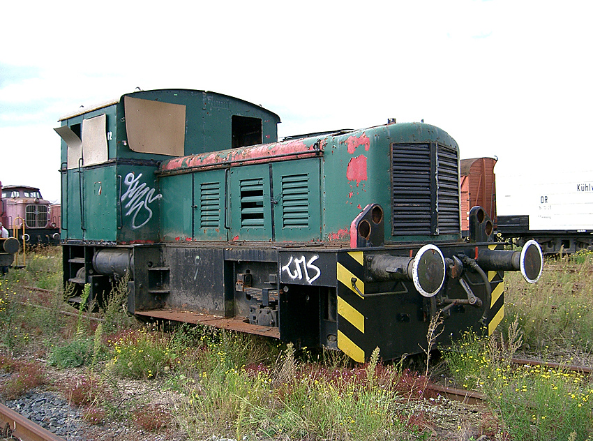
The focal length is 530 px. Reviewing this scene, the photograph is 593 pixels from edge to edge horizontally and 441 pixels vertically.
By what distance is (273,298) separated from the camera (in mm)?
5492

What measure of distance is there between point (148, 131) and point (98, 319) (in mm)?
2756

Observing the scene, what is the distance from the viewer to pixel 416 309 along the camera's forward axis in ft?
16.8

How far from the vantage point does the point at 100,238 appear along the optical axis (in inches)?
307

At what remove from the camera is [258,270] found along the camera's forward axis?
5926 mm

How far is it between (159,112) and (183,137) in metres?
0.50

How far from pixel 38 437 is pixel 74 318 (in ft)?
14.4

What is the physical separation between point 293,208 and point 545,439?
3313mm

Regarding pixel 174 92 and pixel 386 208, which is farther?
pixel 174 92

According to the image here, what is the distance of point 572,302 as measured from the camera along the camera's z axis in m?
7.22

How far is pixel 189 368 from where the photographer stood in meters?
5.25

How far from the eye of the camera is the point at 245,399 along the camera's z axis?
12.8ft

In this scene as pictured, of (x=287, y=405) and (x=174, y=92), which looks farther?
(x=174, y=92)

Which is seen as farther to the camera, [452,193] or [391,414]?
[452,193]

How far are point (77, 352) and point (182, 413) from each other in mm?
2607

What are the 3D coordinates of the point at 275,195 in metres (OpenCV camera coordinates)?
(-0.24, -0.28, 6.00)

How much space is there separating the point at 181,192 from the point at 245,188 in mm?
1377

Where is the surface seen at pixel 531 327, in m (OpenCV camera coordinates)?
(2.89, 1.31, 6.46)

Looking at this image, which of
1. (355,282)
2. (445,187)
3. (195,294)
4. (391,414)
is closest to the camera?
(391,414)

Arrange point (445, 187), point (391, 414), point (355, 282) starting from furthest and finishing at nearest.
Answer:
point (445, 187) → point (355, 282) → point (391, 414)

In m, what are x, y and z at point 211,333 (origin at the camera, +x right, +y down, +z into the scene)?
(-0.99, 1.33, 6.16)

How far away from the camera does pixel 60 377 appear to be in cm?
542

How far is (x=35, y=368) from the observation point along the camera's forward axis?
214 inches
